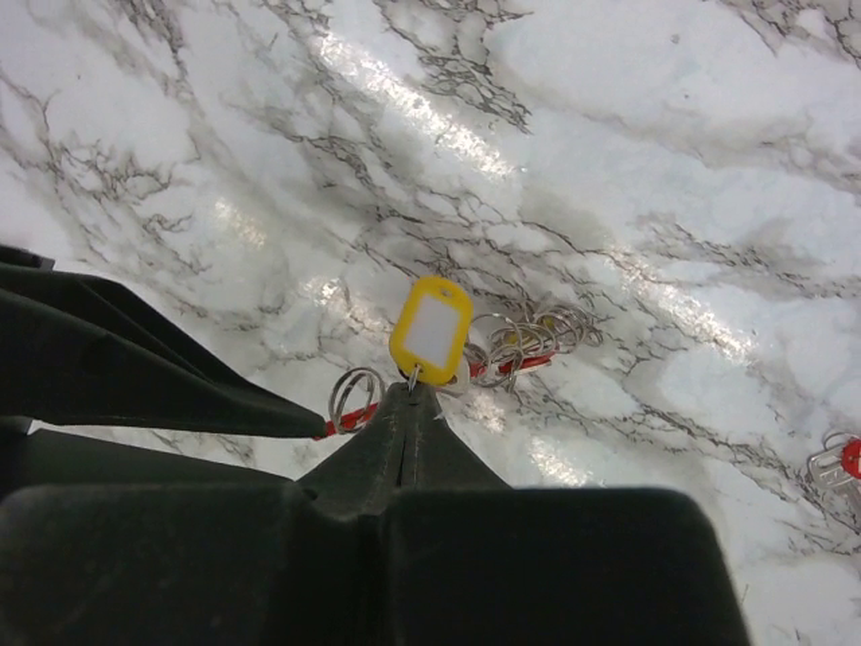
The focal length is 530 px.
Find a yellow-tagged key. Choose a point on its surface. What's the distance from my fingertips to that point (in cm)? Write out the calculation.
Where the fingertips would meet: at (412, 395), depth ≈ 14.9 cm
Yellow-tagged key: at (428, 337), depth ≈ 16.1 cm
Forward = object depth - fingertip depth = 16.1 - 14.9 = 1.2 cm
Right of the fingertips ≈ 0.4 cm
Down from the fingertips ≈ -1.6 cm
Straight-line distance = √(forward² + right² + down²) = √(1.2² + 0.4² + (-1.6)²) = 2.0 cm
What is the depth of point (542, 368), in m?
0.299
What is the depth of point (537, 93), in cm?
27.3
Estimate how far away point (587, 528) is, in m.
0.033
